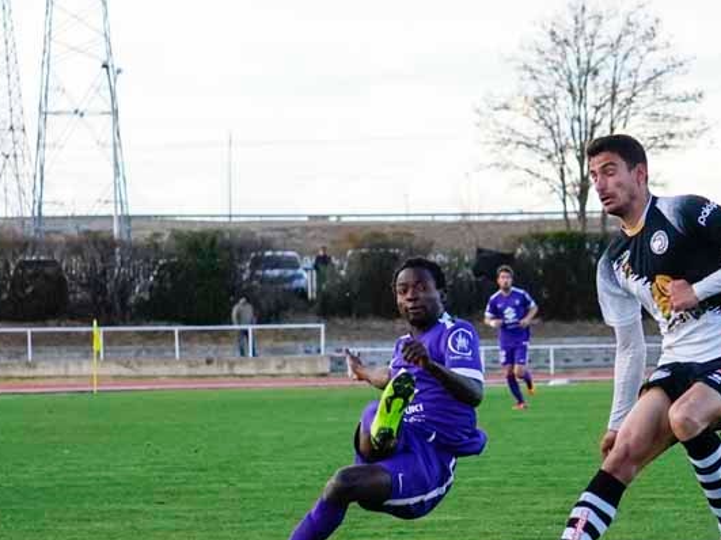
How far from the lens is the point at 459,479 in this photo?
45.7 feet

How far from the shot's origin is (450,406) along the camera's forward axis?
26.0ft

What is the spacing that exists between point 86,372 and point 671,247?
32.1m

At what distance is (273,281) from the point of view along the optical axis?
4826cm

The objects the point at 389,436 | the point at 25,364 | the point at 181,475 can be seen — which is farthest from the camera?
the point at 25,364

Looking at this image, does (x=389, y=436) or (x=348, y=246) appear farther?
(x=348, y=246)

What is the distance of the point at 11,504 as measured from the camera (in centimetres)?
1263

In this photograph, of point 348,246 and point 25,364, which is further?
point 348,246

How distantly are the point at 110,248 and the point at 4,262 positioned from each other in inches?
115

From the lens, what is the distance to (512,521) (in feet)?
35.5

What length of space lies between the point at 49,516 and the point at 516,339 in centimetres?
1515

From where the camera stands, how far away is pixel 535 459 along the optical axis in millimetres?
15778

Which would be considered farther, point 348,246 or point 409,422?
point 348,246

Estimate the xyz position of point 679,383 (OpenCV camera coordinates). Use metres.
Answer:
(1.49, 0.53, 7.69)

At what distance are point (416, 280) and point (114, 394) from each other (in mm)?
25284

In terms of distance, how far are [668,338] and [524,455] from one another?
8501mm

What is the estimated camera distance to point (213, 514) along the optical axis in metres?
11.6

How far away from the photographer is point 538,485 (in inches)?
523

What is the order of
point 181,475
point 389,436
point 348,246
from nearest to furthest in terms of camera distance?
point 389,436 < point 181,475 < point 348,246

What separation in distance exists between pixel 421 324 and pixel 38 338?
34.3m

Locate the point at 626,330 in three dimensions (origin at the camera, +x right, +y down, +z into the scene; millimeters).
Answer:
(1275, 289, 7939)

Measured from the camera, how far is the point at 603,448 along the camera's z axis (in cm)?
786

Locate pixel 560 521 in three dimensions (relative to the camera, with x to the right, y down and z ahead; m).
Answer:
(1.30, 1.64, 10.77)
